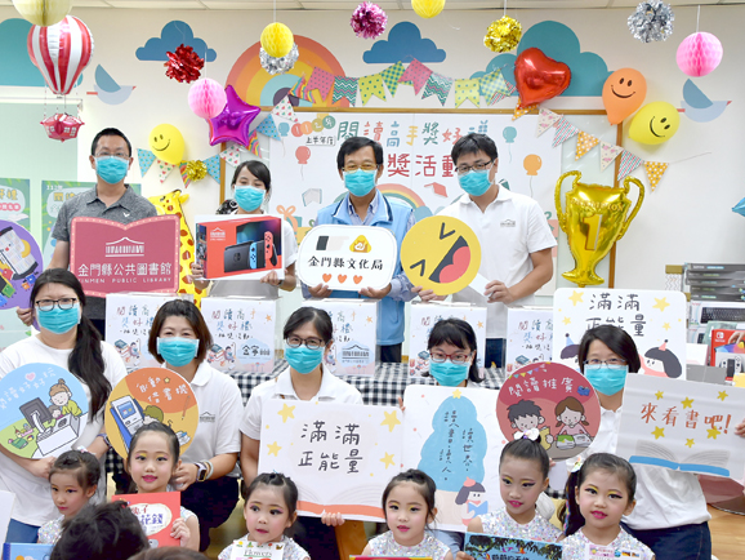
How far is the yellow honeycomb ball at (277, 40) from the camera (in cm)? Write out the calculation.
Endpoints: (277, 22), (277, 57)
Real span: about 22.9 cm
Apparent span = 57 - 22 = 35 px
Focal length: about 680 px
Depth = focal length * real span / apparent span = 680 * 22.9 / 35 = 444.9 cm
